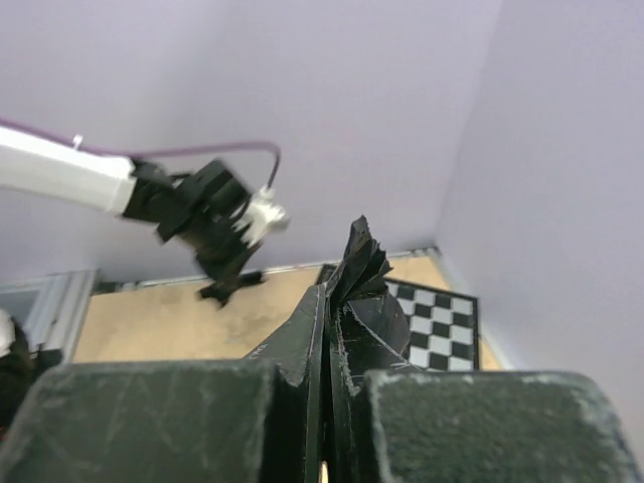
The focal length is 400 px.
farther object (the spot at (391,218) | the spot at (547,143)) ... The spot at (391,218).
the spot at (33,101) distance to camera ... 58.5 centimeters.
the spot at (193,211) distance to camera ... 50.3 centimeters.
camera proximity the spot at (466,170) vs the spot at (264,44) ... The spot at (264,44).
